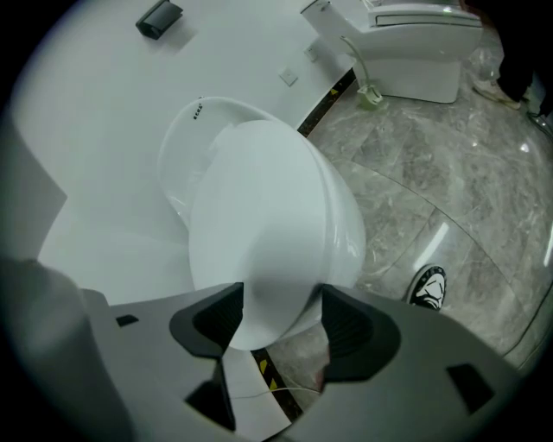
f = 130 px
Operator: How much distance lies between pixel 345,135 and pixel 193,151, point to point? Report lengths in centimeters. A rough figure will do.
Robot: 71 cm.
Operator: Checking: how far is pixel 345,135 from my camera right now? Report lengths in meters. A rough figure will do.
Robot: 0.59 m.
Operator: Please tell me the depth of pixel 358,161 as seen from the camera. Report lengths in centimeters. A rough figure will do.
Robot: 51 cm.
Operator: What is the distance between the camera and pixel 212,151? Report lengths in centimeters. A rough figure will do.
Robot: 35 cm.
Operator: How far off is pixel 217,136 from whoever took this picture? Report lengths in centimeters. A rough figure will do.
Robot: 32 cm.
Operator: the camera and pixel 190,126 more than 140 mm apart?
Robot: Yes.
